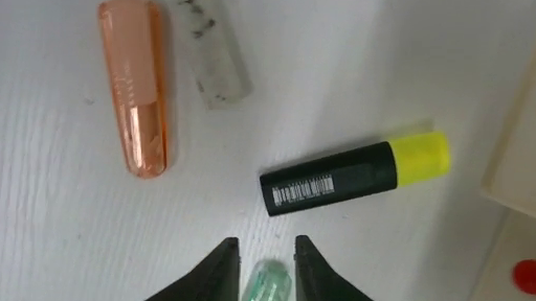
- the highlighter near [392, 163] range from camera: 222 millimeters
- the highlighter near [392, 163] width, estimated: 25 millimeters
- the highlighter near [392, 163] overall length: 107 millimeters
